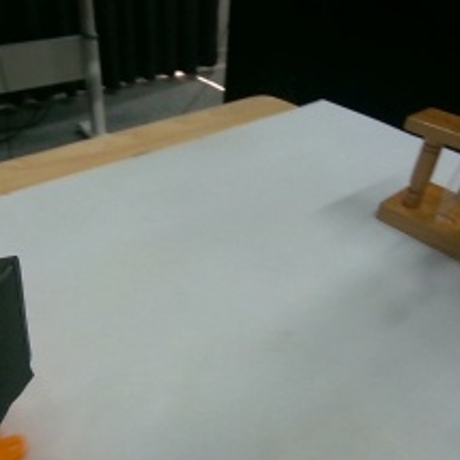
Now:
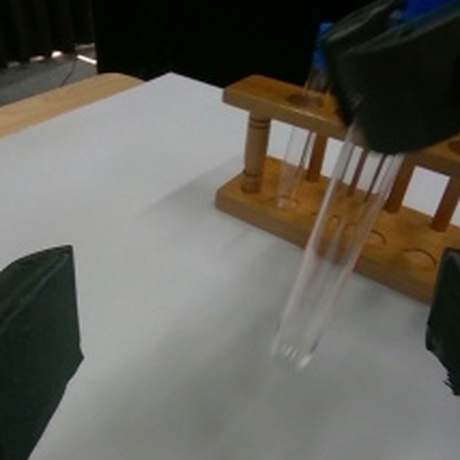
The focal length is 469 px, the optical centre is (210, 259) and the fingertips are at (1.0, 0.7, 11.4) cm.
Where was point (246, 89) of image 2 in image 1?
[426, 119]
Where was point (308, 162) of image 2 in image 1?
out of view
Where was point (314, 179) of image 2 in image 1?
out of view
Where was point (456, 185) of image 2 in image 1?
out of view
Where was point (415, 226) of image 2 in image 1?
out of view
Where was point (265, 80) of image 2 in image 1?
[443, 114]
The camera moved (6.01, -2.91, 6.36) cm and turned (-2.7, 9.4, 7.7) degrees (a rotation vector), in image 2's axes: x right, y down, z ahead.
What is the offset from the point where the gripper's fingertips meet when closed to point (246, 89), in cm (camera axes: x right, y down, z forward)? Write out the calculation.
Match in image 1: (426, 119)
Lens distortion: small
Corrected for the turn = (426, 119) rotated by (2.7, -9.4, -7.7) degrees = (321, 81)
Disparity in x = 321 - 246 = 75 px
Pixels from centre = 321 - 210 = 111 px
Depth = (focal length × move right - pixels from centre × move ahead) / disparity = (469 × 6.01 - 111 × 6.36) / 75 = (2818.69 - 705.96) / 75 = 2112.73 / 75 = 28.2 cm
Right of the camera = (x - centre x) × depth / focal length = (246 - 210) × 28.2 / 469 = 2.2 cm
Down from the camera = (y - centre y) × depth / focal length = (89 - 259) × 28.2 / 469 = -10.2 cm
Offset = (right, down, depth) - fingertips = (2.2, -10.2, 28.2) - (1.0, 0.7, 11.4) = (1.2, -10.9, 16.8) cm
If I closed now, would that point be between the fingertips? no
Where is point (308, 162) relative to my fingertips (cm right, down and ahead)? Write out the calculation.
Match in image 1: out of view, so can't triangulate
Estimated depth ≈ 30.1 cm
Right of the camera = (x - centre x) × depth / focal length = (308 - 210) × 30.1 / 469 = 6.3 cm
Down from the camera = (y - centre y) × depth / focal length = (162 - 259) × 30.1 / 469 = -6.2 cm
Offset = (right, down, depth) - fingertips = (6.3, -6.2, 30.1) - (1.0, 0.7, 11.4) = (5.3, -6.9, 18.7) cm
If I closed now, would that point be between the fingertips? no
